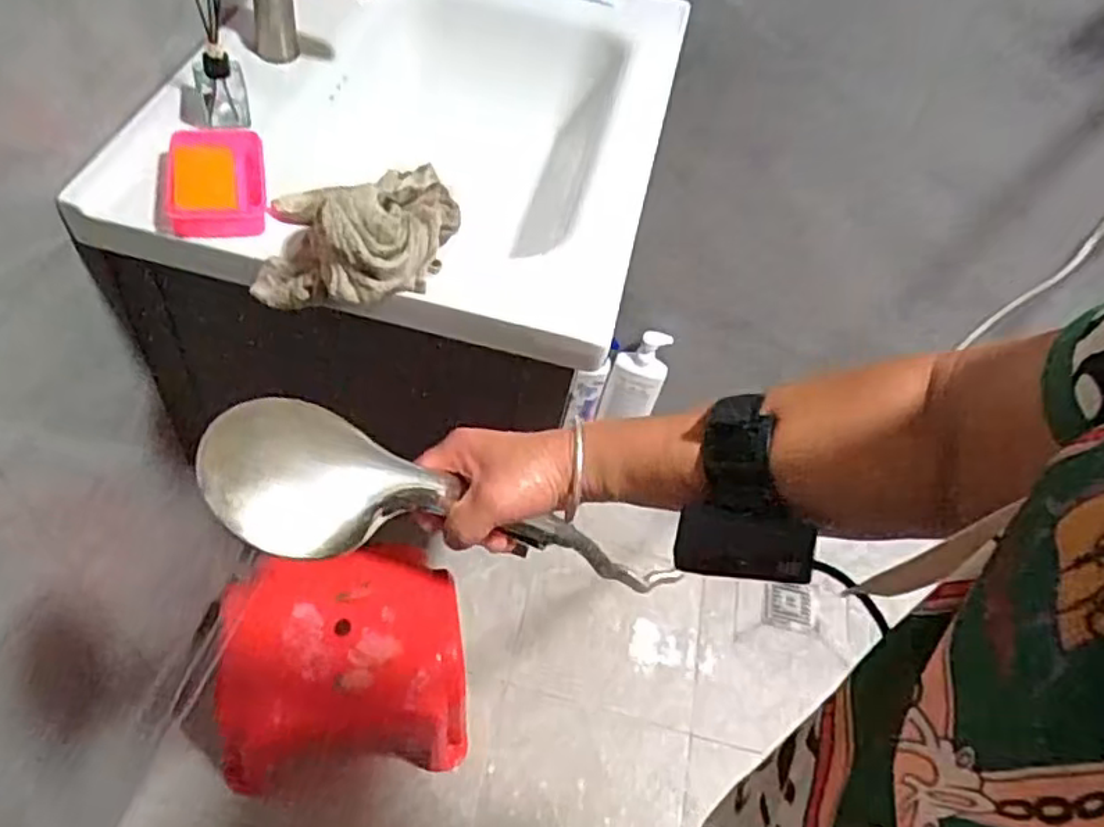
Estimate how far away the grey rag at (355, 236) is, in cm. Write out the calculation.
Endpoints: (256, 272), (459, 227)
Real size ~ 16.8 cm
Size in the image = sqrt((459 - 256)**2 + (272 - 227)**2) = 208 px
Focal length ~ 790 px
Distance = focal length * real size / size in the image = 790 * 16.8 / 208 = 63.8 cm
